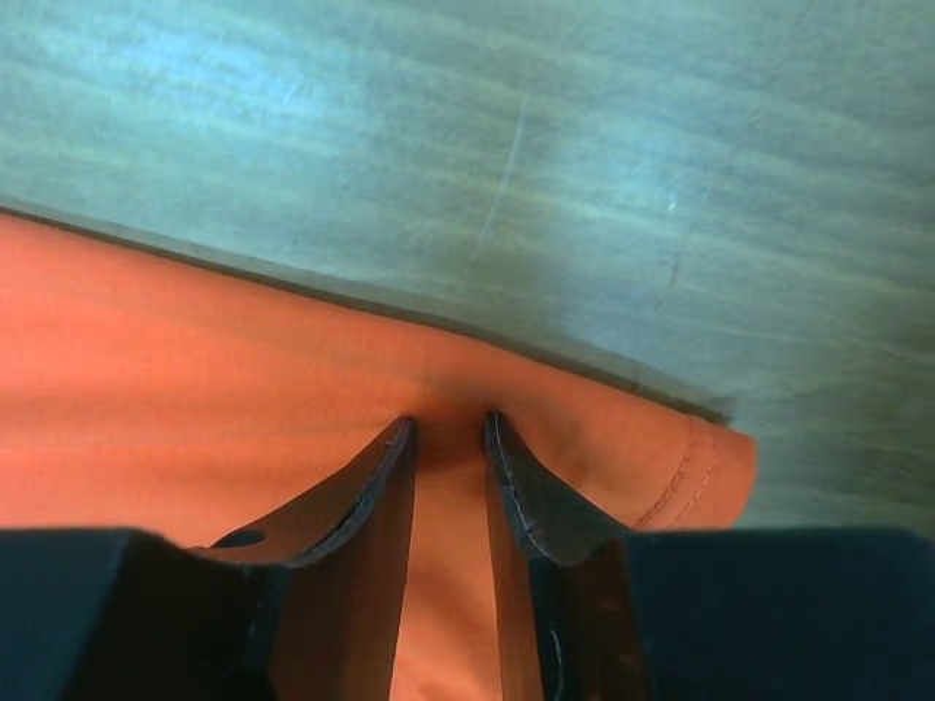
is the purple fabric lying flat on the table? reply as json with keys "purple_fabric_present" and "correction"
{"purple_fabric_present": false, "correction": "the fabric is orange, not purple"}
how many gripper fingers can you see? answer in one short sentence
there are two gripper fingers in view.
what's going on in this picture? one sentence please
a dark two-fingered gripper is positioned over a piece of orange cloth with a stitched edge, lying on a scratched, greyish-green wood-grain surface.
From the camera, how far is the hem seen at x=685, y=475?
148 mm
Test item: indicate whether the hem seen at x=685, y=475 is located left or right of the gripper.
Right
